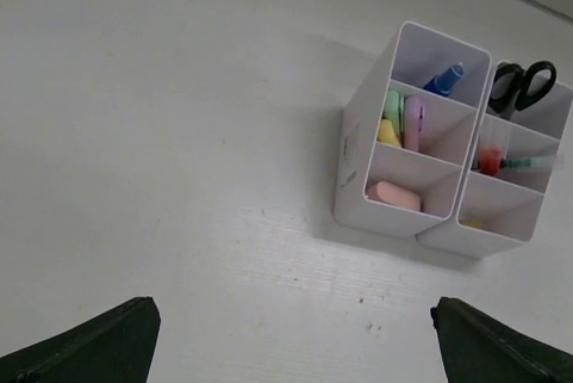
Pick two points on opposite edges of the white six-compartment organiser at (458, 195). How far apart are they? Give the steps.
True size ≈ 19.2 cm
Opposite edges: (419, 240), (475, 47)
Size in the image = √((475 − 419)² + (240 − 47)²) = 201 px
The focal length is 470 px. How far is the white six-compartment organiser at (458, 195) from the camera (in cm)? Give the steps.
Distance from the camera = focal length × true size / size in the image = 470 × 19.2 / 201 = 44.9 cm
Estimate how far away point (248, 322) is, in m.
0.421
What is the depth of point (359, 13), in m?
0.561
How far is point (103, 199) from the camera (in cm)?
40.5
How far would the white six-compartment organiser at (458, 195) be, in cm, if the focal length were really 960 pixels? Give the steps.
Distance from the camera = focal length × true size / size in the image = 960 × 19.2 / 201 = 91.7 cm
